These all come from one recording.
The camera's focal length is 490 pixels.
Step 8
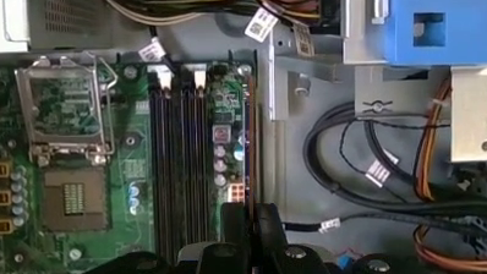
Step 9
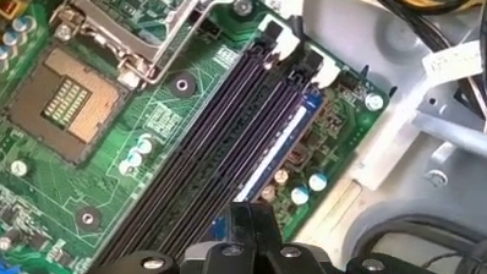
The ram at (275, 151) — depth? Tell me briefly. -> The depth is 19.0 cm.
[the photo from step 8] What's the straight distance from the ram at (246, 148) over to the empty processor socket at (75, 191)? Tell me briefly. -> It comes to 11.3 cm.
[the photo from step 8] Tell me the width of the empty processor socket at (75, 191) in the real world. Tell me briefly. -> 3.9 cm wide.
